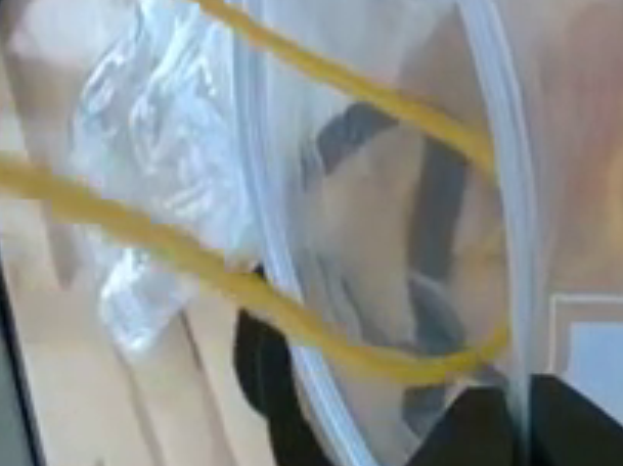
What depth would a depth sensor at the camera report for the spot at (69, 164)?
Options: 97.9 cm | 51.9 cm

51.9 cm

Estimate depth: the spot at (225, 308).
Options: 39.7 cm | 71.7 cm

39.7 cm

how far the spot at (69, 164) from the spot at (179, 390)
Options: 15.8 cm | 26.1 cm

15.8 cm

Estimate, in the real 3D scene, the distance from the spot at (222, 311) to the spot at (210, 458).
Options: 5.8 cm | 11.2 cm | 21.8 cm | 42.4 cm

5.8 cm

